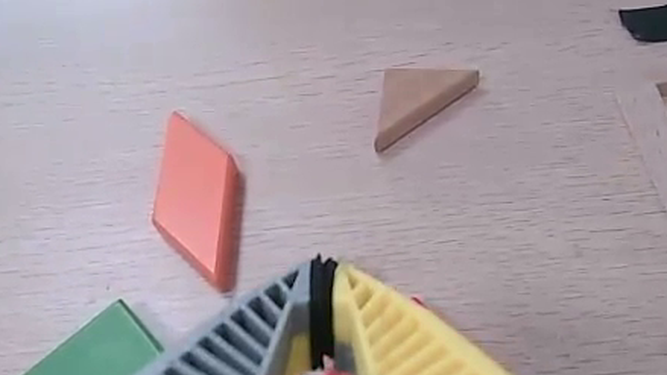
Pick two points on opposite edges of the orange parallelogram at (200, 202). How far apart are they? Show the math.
Actual span ≈ 3.0 cm
Edges: (154, 197), (243, 207)
Apparent span = √((243 - 154)² + (207 - 197)²) = 90 px
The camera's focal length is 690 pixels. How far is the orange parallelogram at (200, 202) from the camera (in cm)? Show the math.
Depth = focal length · actual span / apparent span = 690 · 3.0 / 90 = 23.0 cm
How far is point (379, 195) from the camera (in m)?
0.231
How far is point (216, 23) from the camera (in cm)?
28.9
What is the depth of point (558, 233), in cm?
21.5
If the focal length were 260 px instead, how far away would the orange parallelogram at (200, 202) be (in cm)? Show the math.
Depth = focal length · actual span / apparent span = 260 · 3.0 / 90 = 8.7 cm
